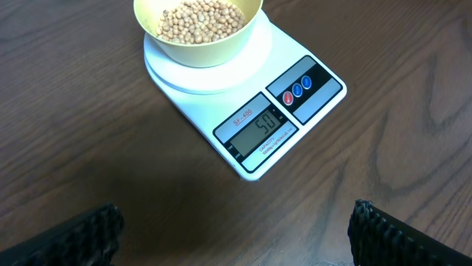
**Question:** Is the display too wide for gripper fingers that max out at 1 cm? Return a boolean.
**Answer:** True

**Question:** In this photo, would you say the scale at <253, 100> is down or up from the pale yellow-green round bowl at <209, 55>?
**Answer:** Down

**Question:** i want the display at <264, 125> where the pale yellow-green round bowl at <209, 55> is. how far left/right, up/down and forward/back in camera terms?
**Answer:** 5.2 cm left, 6.2 cm up, 2.2 cm back

